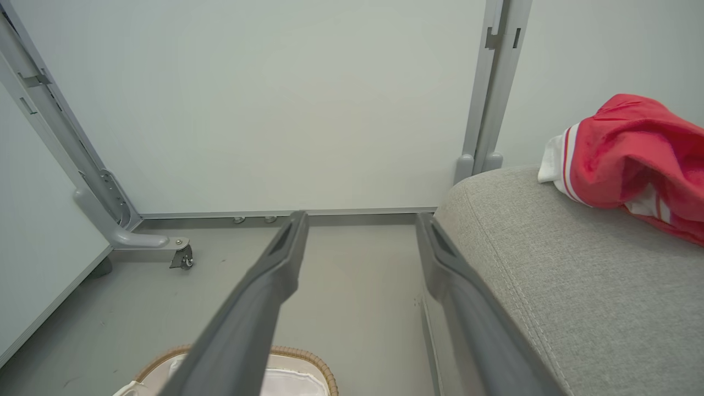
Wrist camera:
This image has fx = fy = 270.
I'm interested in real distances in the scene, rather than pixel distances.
<question>If I drew a straight line from the point at x=167, y=289 to the point at x=267, y=76, how long would it be?</question>
<answer>Around 617 mm, point to point.</answer>
<question>From the point at x=418, y=17, how far is the point at x=535, y=208?</question>
<answer>Roughly 437 mm in a straight line.</answer>
<question>Tell me: the point at x=535, y=208 or the point at x=549, y=17, which is nearer the camera?</question>
<answer>Closer: the point at x=535, y=208</answer>
<question>What's the range from the camera to the point at x=418, y=177?</question>
<answer>I'd estimate 719 mm.</answer>
